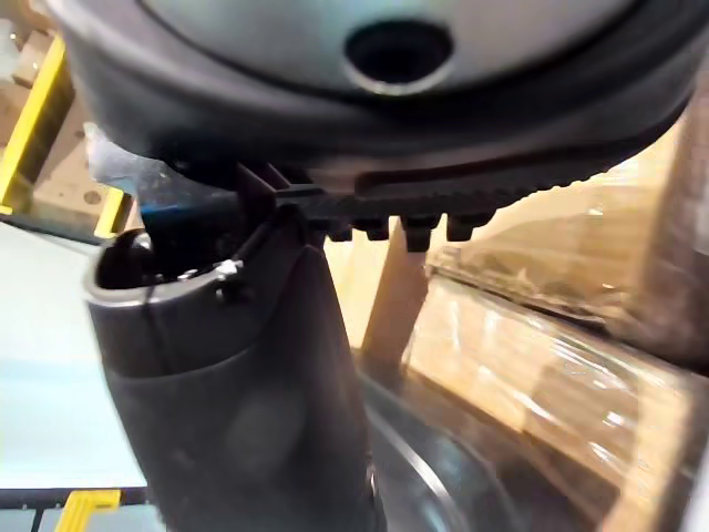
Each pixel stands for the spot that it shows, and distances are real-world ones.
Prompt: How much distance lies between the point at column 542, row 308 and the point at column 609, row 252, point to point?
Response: 0.039 m.

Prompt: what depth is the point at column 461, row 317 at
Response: 0.201 m.

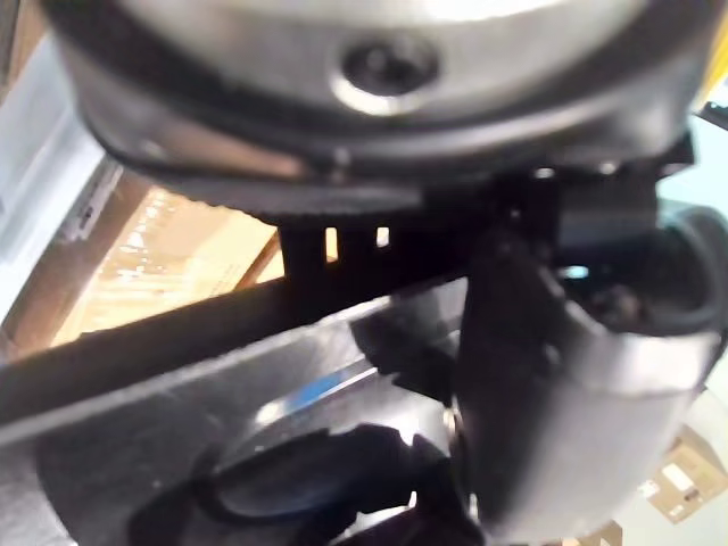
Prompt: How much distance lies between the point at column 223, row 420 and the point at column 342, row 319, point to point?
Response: 0.032 m.

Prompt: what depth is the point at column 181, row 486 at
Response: 0.072 m.

